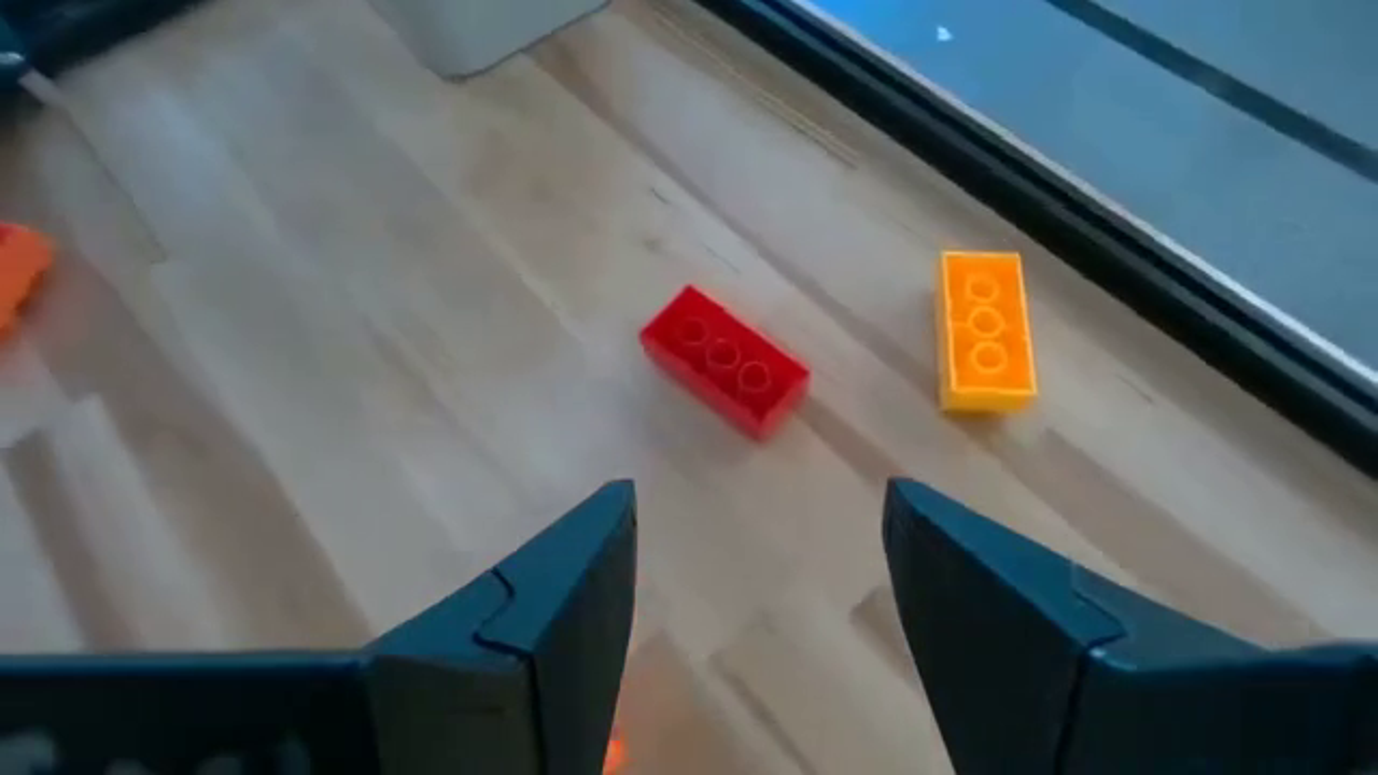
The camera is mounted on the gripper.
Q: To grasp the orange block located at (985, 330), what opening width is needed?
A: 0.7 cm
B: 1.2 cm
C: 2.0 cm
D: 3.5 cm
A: D
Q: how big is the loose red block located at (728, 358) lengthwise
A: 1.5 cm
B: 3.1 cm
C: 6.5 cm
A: C
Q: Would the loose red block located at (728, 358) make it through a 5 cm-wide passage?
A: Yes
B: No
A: A
